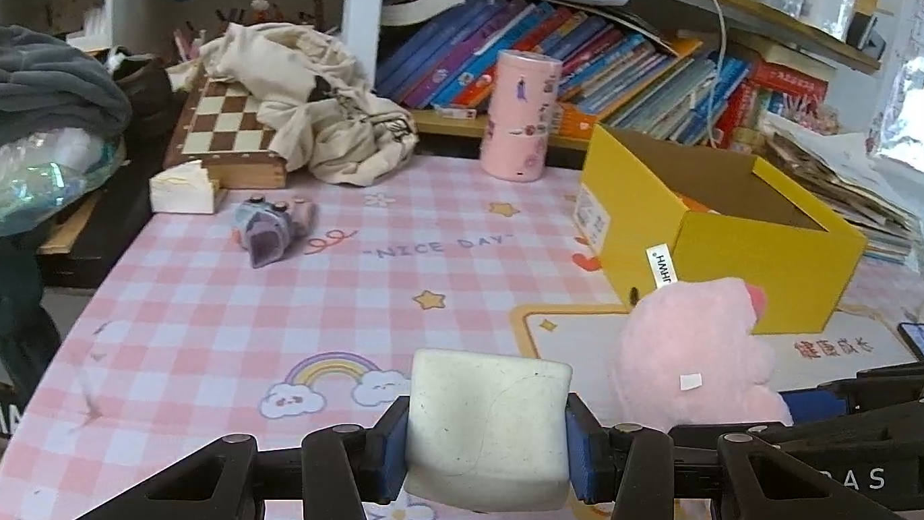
closer to viewer the small grey-purple toy vs the tall pink printed canister = small grey-purple toy
camera depth of the small white carton (centimetres) = 44.8
dist the wooden chessboard case seen at x=228, y=136 to the tall pink printed canister seen at x=521, y=116 (centimetres) = 35.4
depth of the wooden chessboard case (centimetres) = 49.8
the pink checked desk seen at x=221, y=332 depth (from camera) (centimetres) = 33.4
the bookshelf distance from viewpoint (centimetres) = 74.2
the open yellow cardboard box depth value (centimetres) = 37.7
